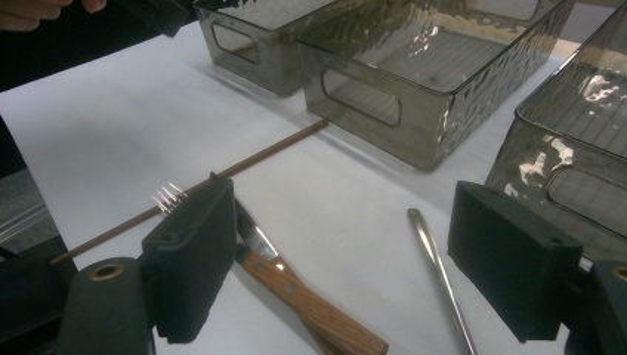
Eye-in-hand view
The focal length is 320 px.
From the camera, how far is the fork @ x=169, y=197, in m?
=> It's 0.271 m away.
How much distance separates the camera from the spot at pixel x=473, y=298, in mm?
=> It's 194 mm away.
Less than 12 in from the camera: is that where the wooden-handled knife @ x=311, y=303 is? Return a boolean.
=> True
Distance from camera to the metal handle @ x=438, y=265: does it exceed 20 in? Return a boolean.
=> False
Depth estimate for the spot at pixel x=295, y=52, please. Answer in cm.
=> Around 33.4 cm.
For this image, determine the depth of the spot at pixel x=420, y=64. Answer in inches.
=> Around 15.0 in.
